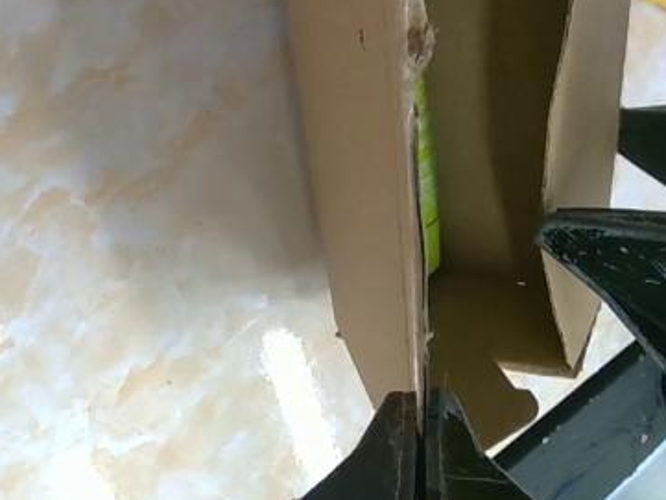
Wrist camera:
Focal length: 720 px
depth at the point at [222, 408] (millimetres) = 281
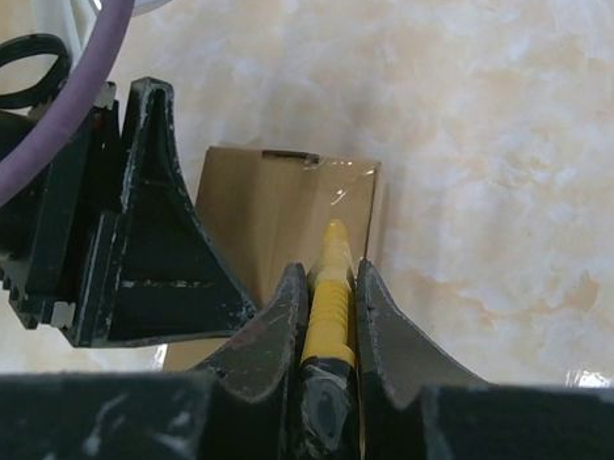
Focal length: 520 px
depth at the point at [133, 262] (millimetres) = 202
